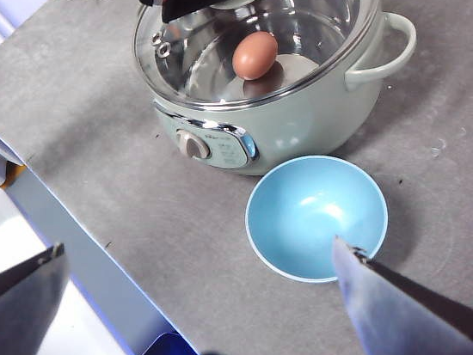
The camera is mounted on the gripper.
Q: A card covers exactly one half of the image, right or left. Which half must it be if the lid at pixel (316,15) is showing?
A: Left
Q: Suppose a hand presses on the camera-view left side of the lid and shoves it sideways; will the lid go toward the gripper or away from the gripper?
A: Away from the gripper
